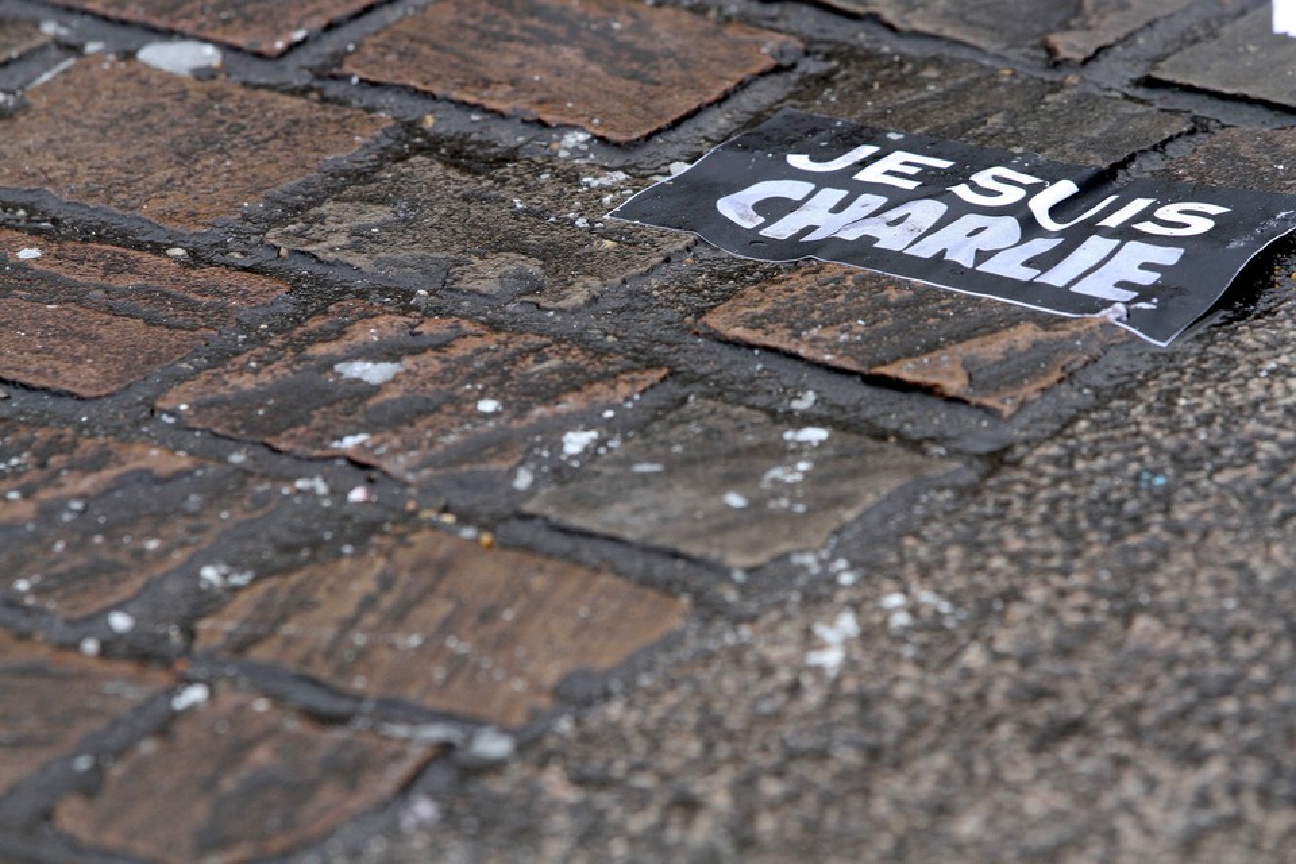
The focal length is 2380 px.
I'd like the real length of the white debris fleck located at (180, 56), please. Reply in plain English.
Around 3.9 cm long.
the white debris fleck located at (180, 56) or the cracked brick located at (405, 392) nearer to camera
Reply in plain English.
Closer: the cracked brick
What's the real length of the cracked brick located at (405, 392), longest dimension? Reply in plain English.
17.9 cm.
